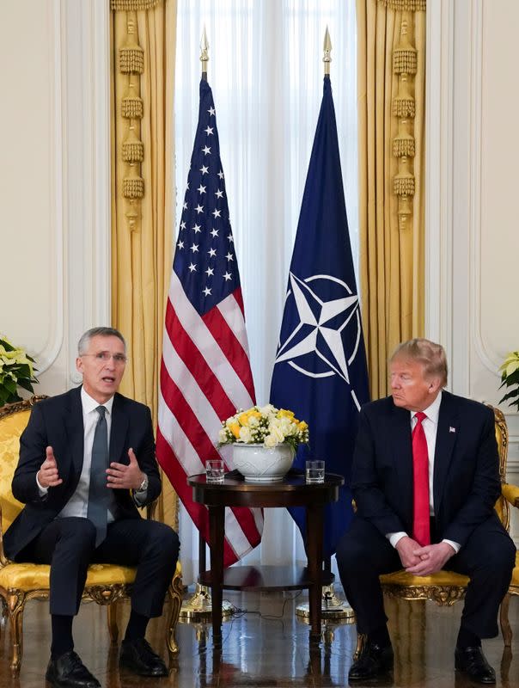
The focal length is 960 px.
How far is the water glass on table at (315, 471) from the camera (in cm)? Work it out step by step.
Opposite edges: (315, 459), (315, 483)
Real size ≈ 10.6 cm
Size in the image = 483 − 459 = 24 px
Depth = focal length × real size ÷ size in the image = 960 × 10.6 ÷ 24 = 424.0 cm
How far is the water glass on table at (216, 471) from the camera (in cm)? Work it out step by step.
Opposite edges: (215, 459), (215, 482)
Real size ≈ 10.6 cm
Size in the image = 482 − 459 = 23 px
Depth = focal length × real size ÷ size in the image = 960 × 10.6 ÷ 23 = 442.4 cm
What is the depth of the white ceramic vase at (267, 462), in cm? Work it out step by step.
Opposite edges: (232, 461), (293, 463)
Real size ≈ 27.4 cm
Size in the image = √((293 − 232)² + (463 − 461)²) = 61 px
Depth = focal length × real size ÷ size in the image = 960 × 27.4 ÷ 61 = 431.2 cm
